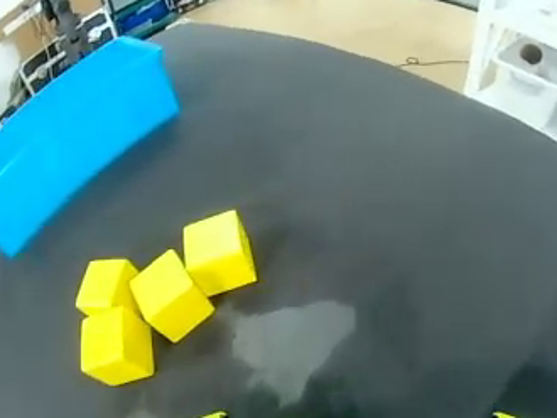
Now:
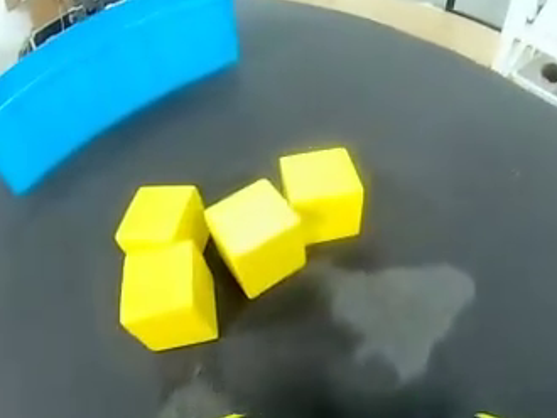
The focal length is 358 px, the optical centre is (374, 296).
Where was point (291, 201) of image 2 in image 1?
[188, 266]
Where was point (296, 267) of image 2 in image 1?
[206, 314]
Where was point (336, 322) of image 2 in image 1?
[234, 359]
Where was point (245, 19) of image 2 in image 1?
[191, 63]
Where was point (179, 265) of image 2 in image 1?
[115, 325]
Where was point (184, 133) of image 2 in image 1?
[133, 195]
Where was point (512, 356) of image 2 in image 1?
[383, 383]
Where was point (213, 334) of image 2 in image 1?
[150, 372]
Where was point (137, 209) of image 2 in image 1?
[88, 281]
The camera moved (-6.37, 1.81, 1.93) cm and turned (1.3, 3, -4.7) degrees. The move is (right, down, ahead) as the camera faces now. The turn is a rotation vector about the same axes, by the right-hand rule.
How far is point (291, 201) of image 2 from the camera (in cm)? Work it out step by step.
In image 1: (188, 266)
Lens distortion: too large to triangulate
Estimated depth ≈ 13.3 cm
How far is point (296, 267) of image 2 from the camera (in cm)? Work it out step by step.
In image 1: (206, 314)
Lens distortion: too large to triangulate
Estimated depth ≈ 14.6 cm
